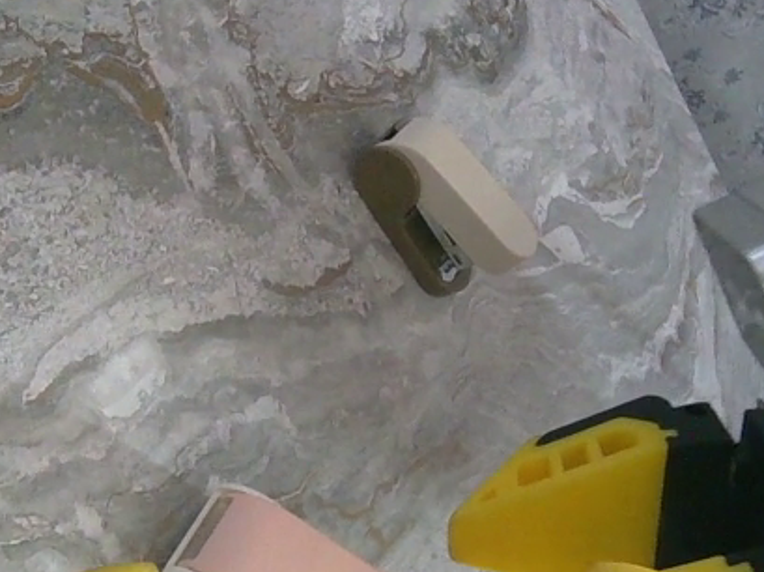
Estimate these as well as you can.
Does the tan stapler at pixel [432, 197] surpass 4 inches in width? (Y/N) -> N
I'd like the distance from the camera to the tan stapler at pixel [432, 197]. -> 10.0 inches
